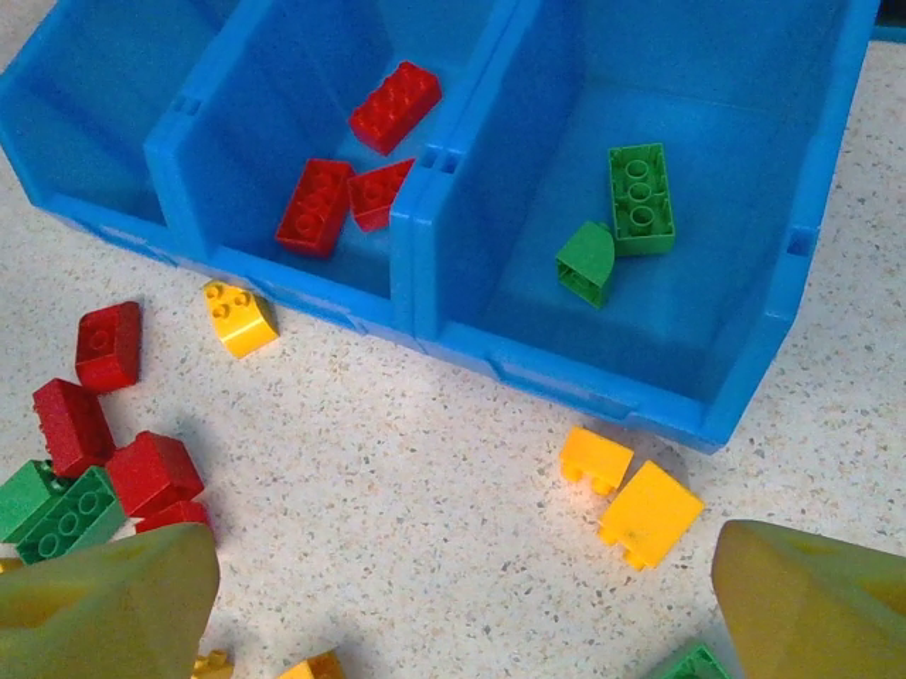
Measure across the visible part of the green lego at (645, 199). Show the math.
Real span ≈ 3.1 cm
Opposite edges: (613, 201), (670, 198)
Span in the image = √((670 − 613)² + (201 − 198)²) = 57 px
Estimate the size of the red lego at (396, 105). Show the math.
Real span ≈ 6.8 cm
Opposite edges: (362, 141), (429, 72)
Span in the image = √((429 − 362)² + (141 − 72)²) = 96 px
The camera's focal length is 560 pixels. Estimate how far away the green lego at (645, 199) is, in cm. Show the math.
Depth = focal length × real span / span in the image = 560 × 3.1 / 57 = 30.5 cm
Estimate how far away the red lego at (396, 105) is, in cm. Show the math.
Depth = focal length × real span / span in the image = 560 × 6.8 / 96 = 39.7 cm
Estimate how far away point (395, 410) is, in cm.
33.1
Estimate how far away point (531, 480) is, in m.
0.300
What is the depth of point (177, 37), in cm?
42.8
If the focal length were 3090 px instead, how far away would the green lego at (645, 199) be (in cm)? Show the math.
Depth = focal length × real span / span in the image = 3090 × 3.1 / 57 = 168.1 cm
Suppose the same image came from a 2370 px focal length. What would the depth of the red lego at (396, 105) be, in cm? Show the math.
Depth = focal length × real span / span in the image = 2370 × 6.8 / 96 = 167.9 cm
